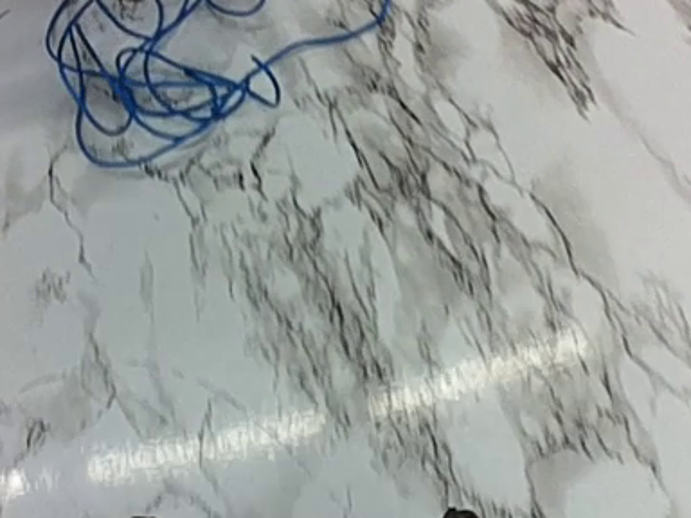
pixel [393, 155] observed depth - 24.7 centimeters
pixel [330, 126] distance from viewpoint - 25.0 centimeters
viewer distance to pixel [499, 62] - 25.8 centimeters
pixel [62, 312] z distance from camera - 23.1 centimeters
pixel [166, 294] z-depth - 23.3 centimeters
distance from camera to pixel [472, 223] - 24.0 centimeters
pixel [508, 313] depth value - 23.1 centimeters
true distance pixel [393, 155] to pixel [508, 313] - 7.7 centimeters
